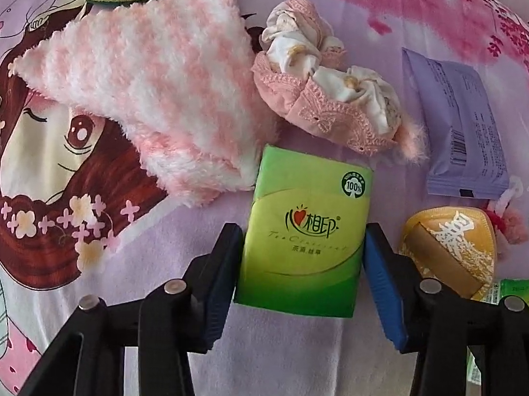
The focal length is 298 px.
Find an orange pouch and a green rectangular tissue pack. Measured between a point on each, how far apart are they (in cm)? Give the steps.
Orange pouch: pixel (451, 253), depth: about 11.4 cm
Green rectangular tissue pack: pixel (305, 233), depth: about 10.8 cm
Offset across the image: about 6.6 cm
Depth offset = 11.4 - 10.8 = 0.6 cm
Total distance = sqrt(offset across the image^2 + depth offset^2) = sqrt(6.6^2 + 0.6^2) = 6.6 cm
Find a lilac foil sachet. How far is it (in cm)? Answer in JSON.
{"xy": [460, 127], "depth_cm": 14.6}
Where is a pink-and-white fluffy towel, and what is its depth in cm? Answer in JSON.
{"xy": [155, 78], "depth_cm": 11.6}
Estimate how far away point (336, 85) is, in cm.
11.7
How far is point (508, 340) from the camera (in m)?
0.050
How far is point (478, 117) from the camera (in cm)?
15.6
